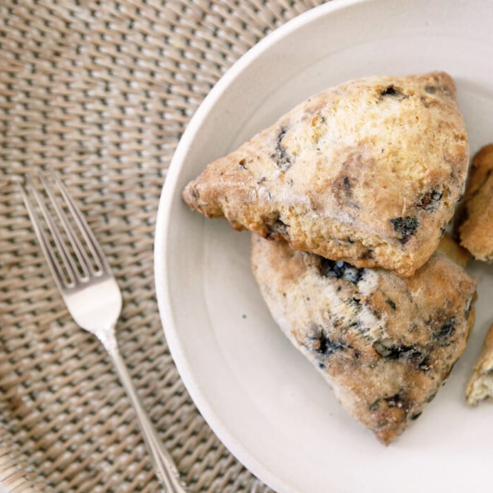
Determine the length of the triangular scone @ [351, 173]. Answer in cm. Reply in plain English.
The longest visible dimension of the triangular scone @ [351, 173] is 9.6 centimeters.
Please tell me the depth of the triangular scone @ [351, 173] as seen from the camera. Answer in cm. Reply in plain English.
In camera coordinates, the triangular scone @ [351, 173] has a depth of 38.2 centimeters.
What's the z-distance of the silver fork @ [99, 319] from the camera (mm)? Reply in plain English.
The silver fork @ [99, 319] sits 458 millimeters from the camera.
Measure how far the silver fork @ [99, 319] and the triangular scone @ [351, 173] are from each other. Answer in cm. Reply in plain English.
The 3D distance between the silver fork @ [99, 319] and the triangular scone @ [351, 173] comes to 13.2 centimeters.
